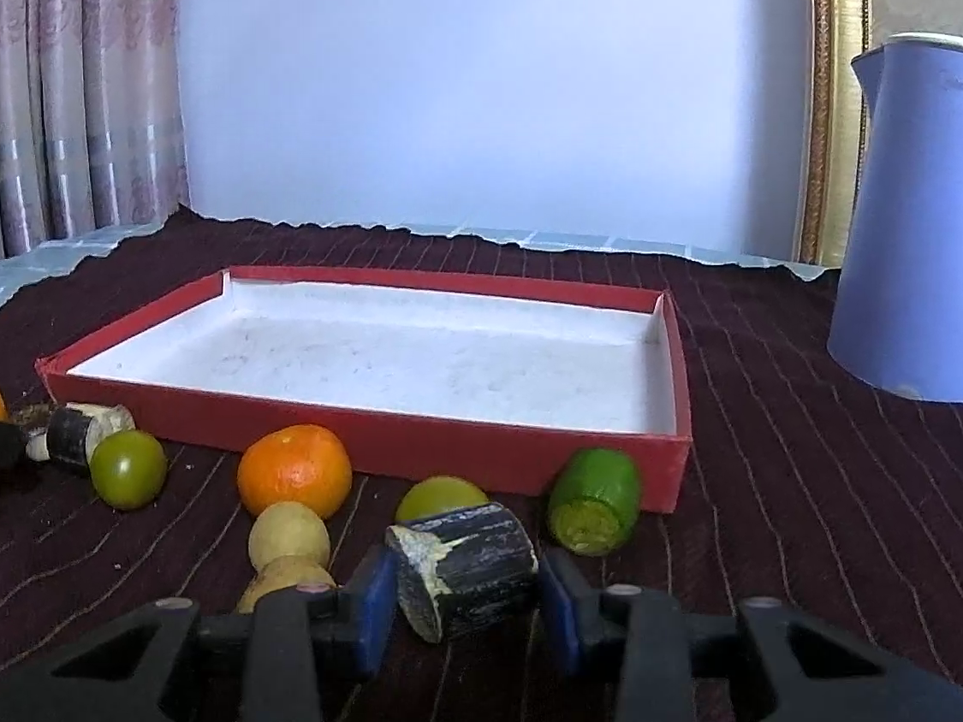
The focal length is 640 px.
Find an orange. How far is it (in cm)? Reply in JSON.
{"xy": [296, 462], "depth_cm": 22.0}
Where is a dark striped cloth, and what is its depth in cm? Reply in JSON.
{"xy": [938, 532], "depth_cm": 20.7}
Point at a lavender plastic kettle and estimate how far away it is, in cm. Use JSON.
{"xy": [942, 304], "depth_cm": 29.3}
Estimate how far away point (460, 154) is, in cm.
96.9
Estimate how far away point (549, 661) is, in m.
0.168
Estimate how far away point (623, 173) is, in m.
0.873
